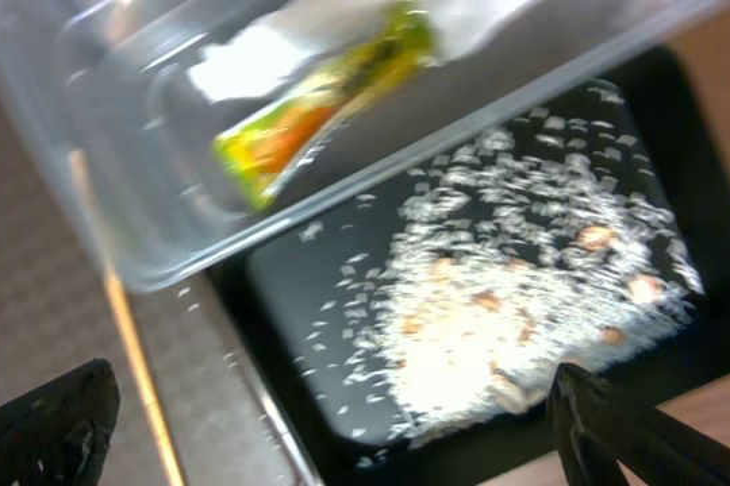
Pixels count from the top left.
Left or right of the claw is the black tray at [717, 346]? Pretty sure it's right.
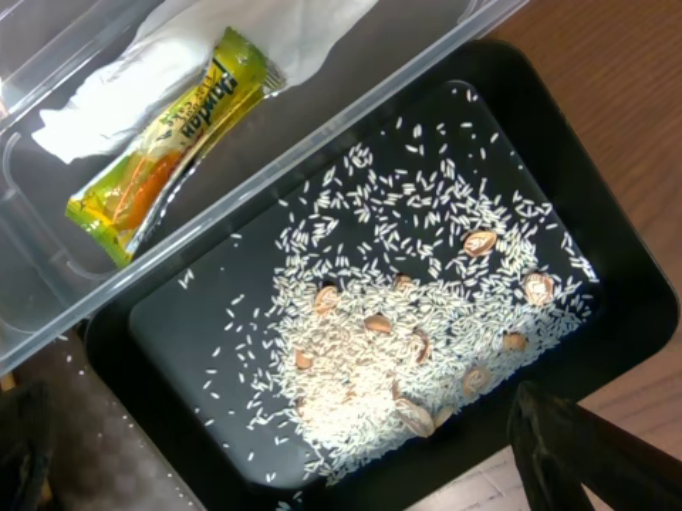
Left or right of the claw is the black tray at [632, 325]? Pretty sure it's right.
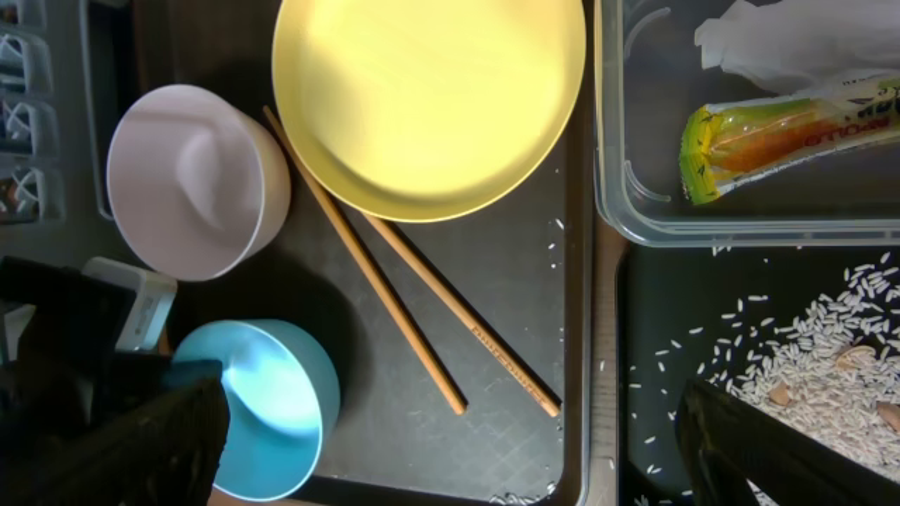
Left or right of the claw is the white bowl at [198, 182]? Pretty sure it's left.
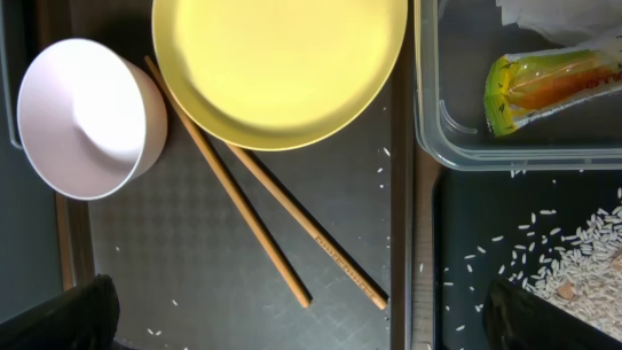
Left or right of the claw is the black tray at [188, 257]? Pretty sure it's left.
